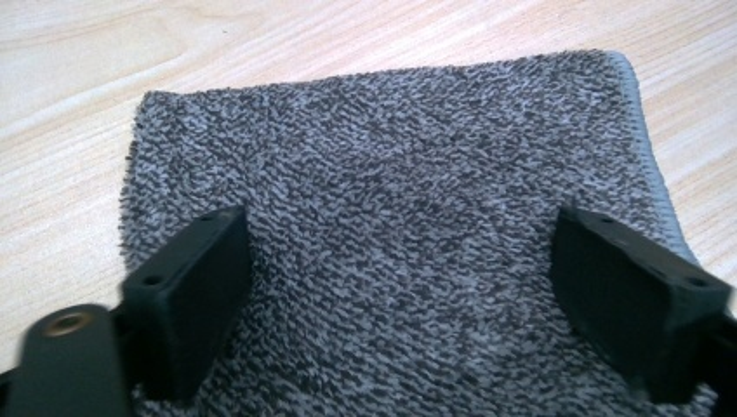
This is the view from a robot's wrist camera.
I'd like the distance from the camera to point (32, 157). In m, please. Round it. 0.12 m.
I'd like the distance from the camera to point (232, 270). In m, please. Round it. 0.08 m.
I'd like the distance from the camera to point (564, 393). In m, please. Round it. 0.08 m.
